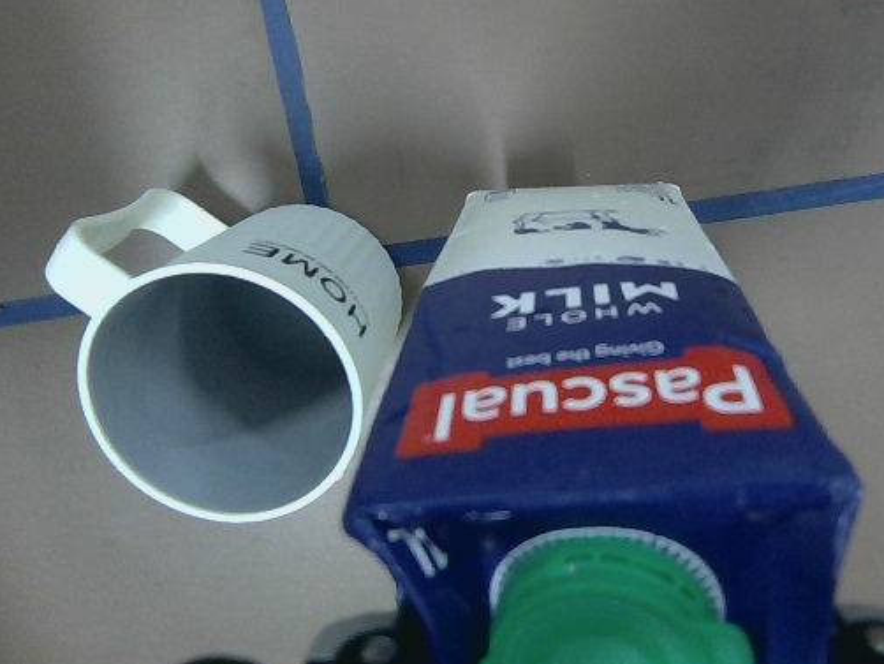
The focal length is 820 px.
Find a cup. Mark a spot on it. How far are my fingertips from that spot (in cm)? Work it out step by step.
Where the fingertips would meet: at (597, 562), depth ~ 16.0 cm
Cup: at (229, 363), depth ~ 31.5 cm
Forward = object depth - fingertip depth = 31.5 - 16.0 = 15.5 cm
Right of the fingertips ~ -13.0 cm
Down from the fingertips ~ -2.1 cm
Straight-line distance = sqrt(forward**2 + right**2 + down**2) = sqrt(15.5**2 + (-13.0)**2 + (-2.1)**2) = 20.3 cm
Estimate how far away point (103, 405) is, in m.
0.240
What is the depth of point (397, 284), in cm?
31.7
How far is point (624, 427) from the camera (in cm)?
11.3
